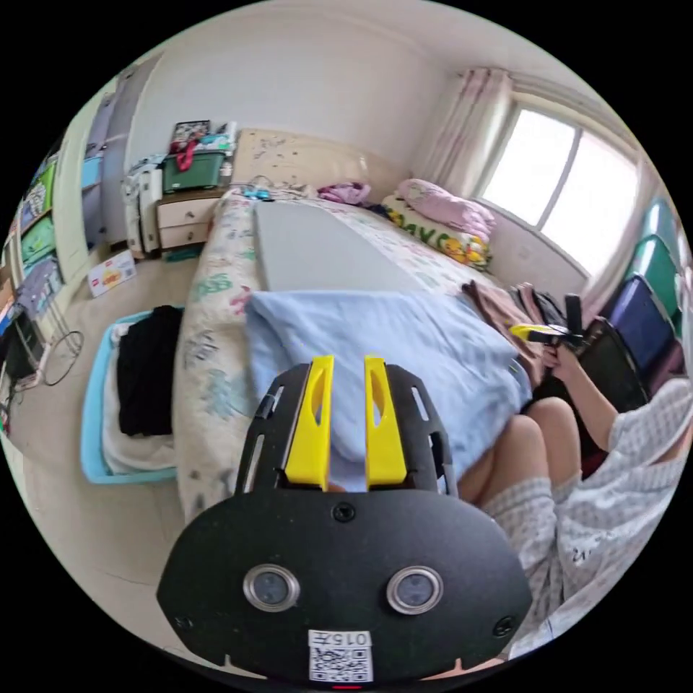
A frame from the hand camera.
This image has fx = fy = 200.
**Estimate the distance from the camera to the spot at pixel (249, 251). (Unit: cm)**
approximately 50.2 centimetres

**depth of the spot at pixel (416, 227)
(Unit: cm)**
approximately 133.9 centimetres

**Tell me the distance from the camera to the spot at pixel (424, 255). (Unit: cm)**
approximately 95.6 centimetres

